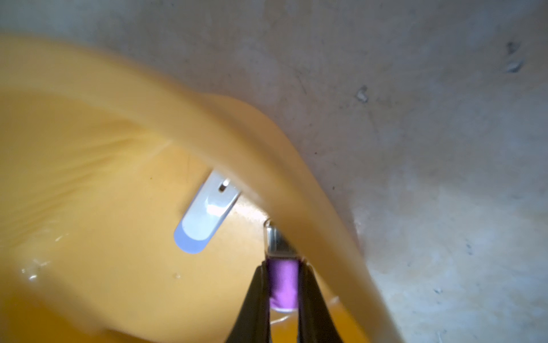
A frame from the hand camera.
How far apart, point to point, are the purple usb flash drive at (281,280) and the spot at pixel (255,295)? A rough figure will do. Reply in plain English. Just about 16 mm.
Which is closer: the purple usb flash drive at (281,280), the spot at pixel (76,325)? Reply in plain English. Looks like the purple usb flash drive at (281,280).
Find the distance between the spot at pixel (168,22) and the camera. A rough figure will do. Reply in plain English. About 78 mm from the camera.
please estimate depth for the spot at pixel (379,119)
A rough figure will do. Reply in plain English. 85 mm.
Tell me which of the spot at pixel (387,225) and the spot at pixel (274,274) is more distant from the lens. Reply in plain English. Looks like the spot at pixel (387,225).
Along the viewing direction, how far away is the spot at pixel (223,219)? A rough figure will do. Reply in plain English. The camera is 99 mm from the spot at pixel (223,219).
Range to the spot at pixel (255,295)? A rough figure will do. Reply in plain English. 64 mm from the camera.
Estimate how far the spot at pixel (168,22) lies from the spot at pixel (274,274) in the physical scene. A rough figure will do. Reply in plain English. The distance is about 104 mm.
